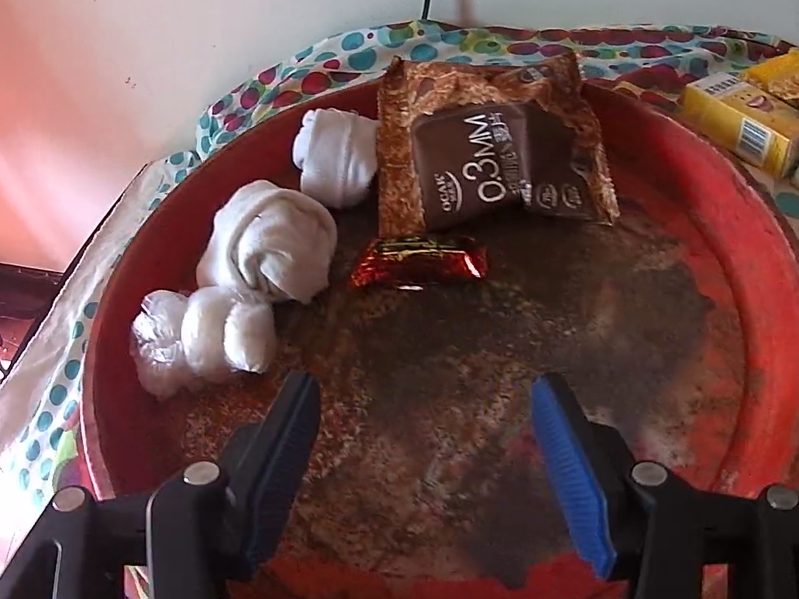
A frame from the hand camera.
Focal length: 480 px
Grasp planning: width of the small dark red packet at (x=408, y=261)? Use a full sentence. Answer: The width across the small dark red packet at (x=408, y=261) works out to 2.4 centimeters.
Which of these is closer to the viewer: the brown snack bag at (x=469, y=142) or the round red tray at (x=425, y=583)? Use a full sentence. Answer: Between the brown snack bag at (x=469, y=142) and the round red tray at (x=425, y=583), the lens is nearest to the round red tray.
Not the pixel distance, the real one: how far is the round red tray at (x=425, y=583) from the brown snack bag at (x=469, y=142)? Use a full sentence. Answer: The straight-line distance between the round red tray at (x=425, y=583) and the brown snack bag at (x=469, y=142) is 19.8 centimeters.
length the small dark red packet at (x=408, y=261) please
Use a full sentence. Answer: At its longest, the small dark red packet at (x=408, y=261) measures roughly 5.9 centimeters.
